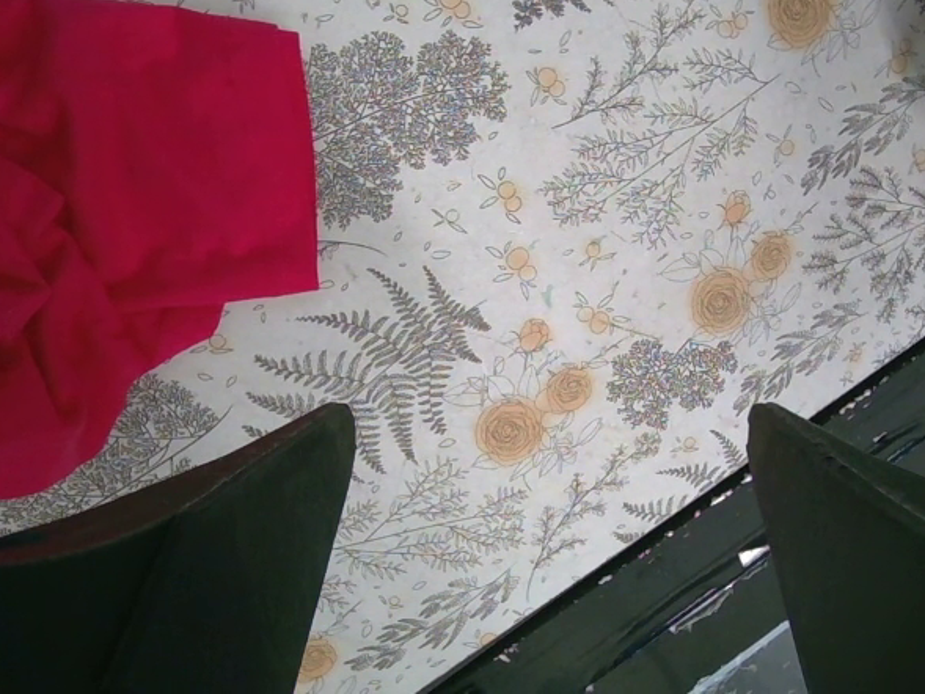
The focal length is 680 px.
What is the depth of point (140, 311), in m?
0.309
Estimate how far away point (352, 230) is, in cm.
33.8
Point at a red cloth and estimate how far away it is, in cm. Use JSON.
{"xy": [68, 223], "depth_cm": 28.7}
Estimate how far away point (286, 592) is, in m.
0.112
